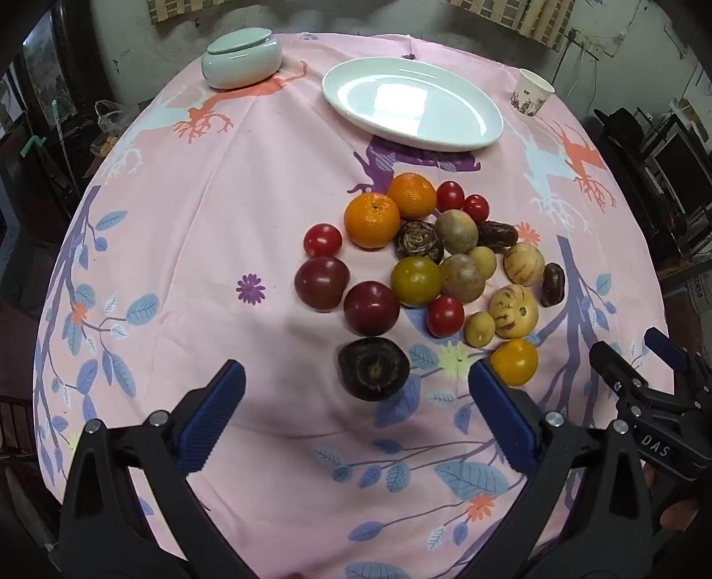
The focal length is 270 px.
Input: is the camera less than 20 cm away from the spot at <361, 186>
Output: No
Input: Compute the norm of the vector from the spot at <380, 423> to the spot at <344, 274>.
Output: 11.2 cm
Input: So how far away from us is the spot at <541, 324> in this picture?
Output: 22.1 cm
Input: Judge whether the spot at <380, 423> lies more than 24 cm away from the camera.
Output: No
Input: How far off is the spot at <277, 476> from the spot at <572, 342>?
Output: 30.0 cm
Input: Tell me the distance from the viewpoint to the spot at <344, 274>.
Output: 19.6 cm
